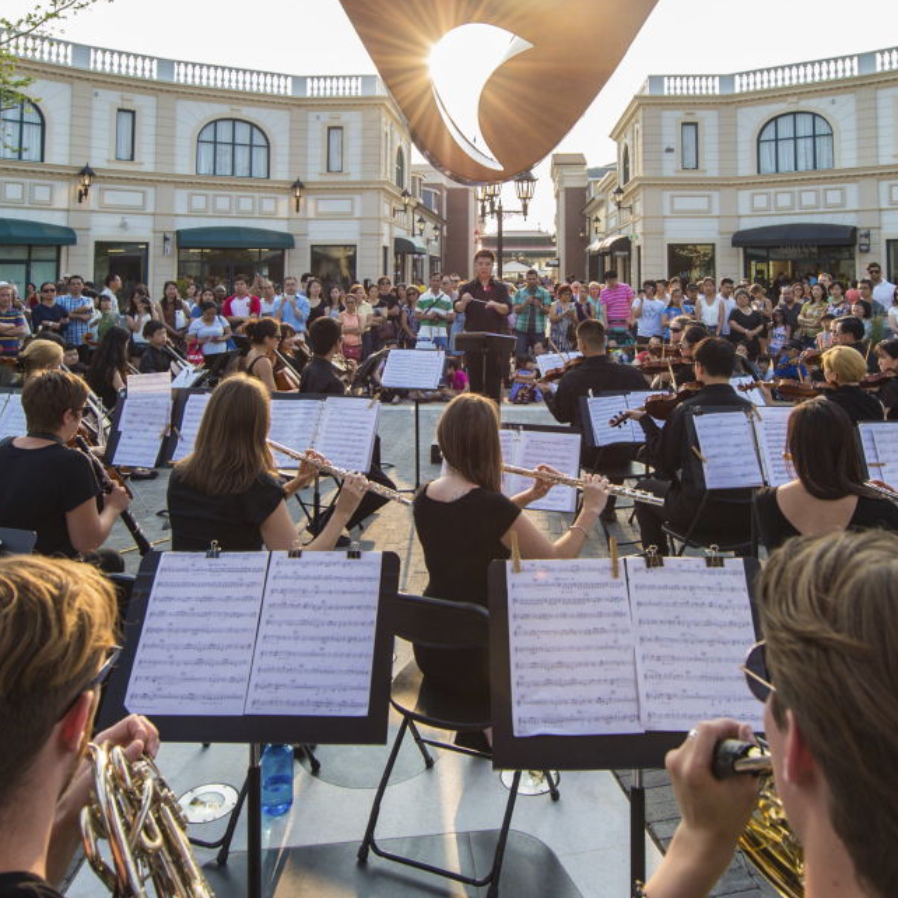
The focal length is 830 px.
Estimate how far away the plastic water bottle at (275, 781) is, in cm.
313.9
